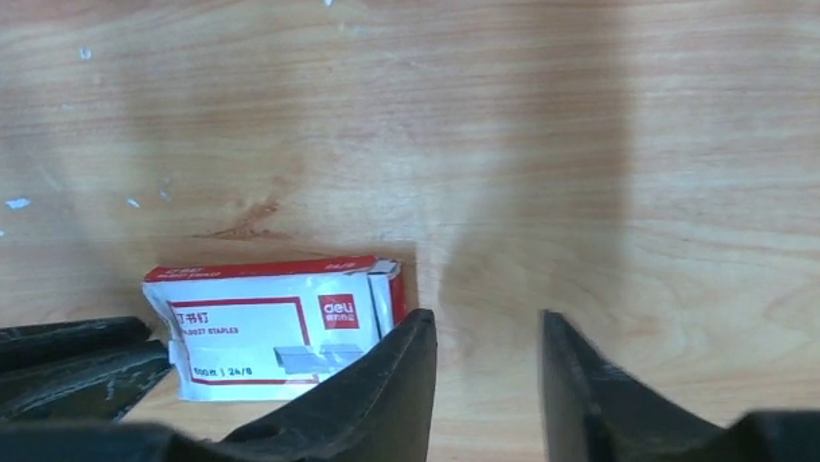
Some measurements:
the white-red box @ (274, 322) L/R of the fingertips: Left
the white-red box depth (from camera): 15.7 centimeters
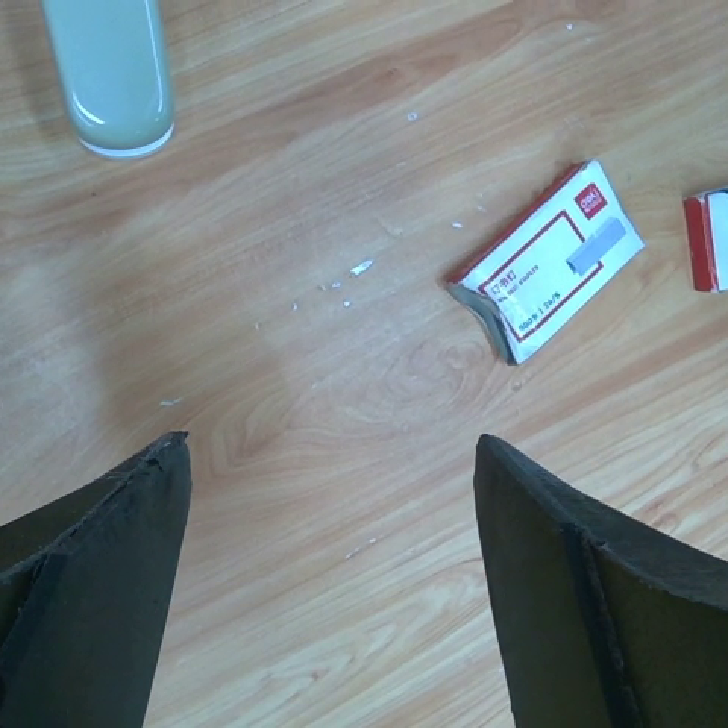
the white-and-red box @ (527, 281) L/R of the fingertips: Right
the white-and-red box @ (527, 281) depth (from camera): 23.1 centimeters
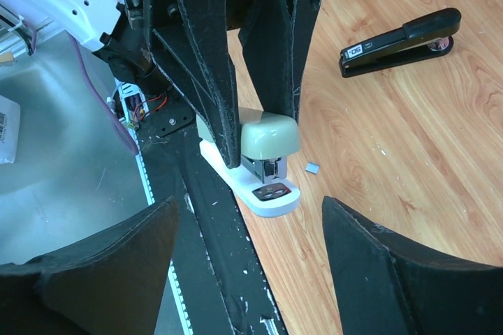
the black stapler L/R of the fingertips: Right
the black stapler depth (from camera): 38.9 centimeters
